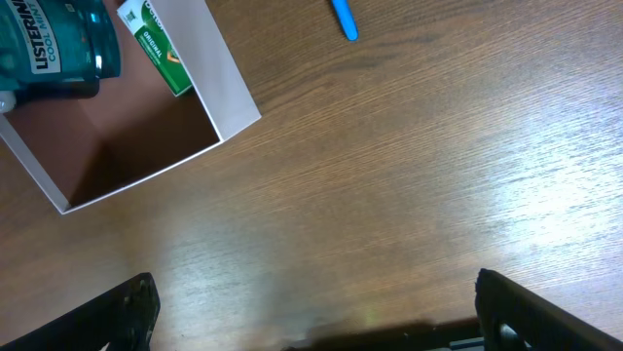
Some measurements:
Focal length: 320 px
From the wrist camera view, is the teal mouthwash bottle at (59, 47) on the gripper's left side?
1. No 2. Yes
2
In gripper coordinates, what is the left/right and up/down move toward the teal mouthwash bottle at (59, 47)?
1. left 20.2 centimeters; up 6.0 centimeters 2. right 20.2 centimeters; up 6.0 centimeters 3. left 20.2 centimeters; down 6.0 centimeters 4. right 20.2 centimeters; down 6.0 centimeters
1
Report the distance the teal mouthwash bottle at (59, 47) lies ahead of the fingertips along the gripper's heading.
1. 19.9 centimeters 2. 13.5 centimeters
1
